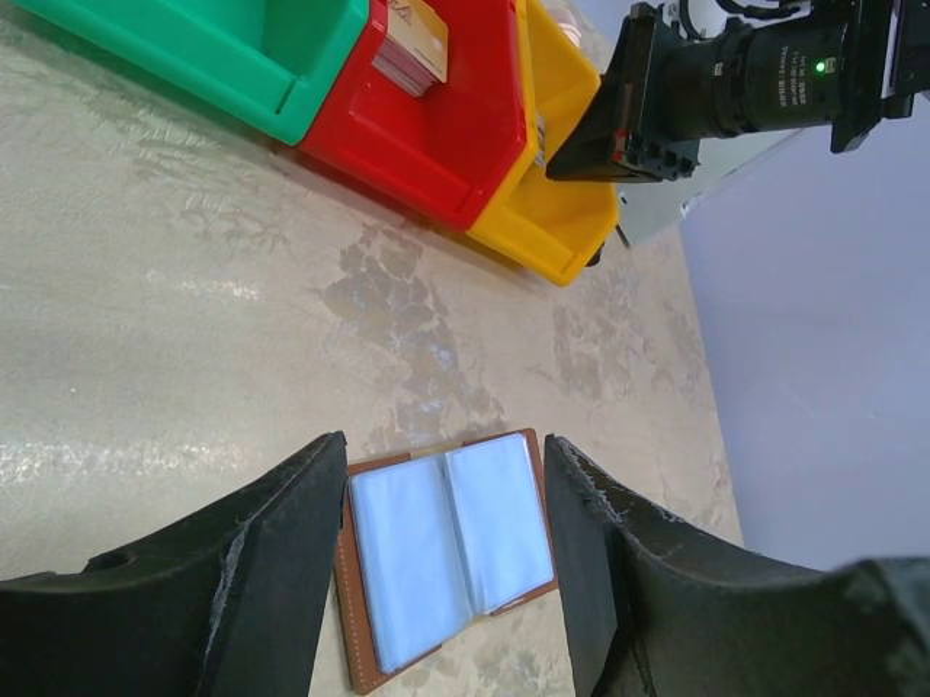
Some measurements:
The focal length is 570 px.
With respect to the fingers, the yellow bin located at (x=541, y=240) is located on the right.
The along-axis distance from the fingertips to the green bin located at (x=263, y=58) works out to 6.9 in.
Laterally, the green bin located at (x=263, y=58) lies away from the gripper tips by 3.2 in left.
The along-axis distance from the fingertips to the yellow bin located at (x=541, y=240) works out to 9.6 in.
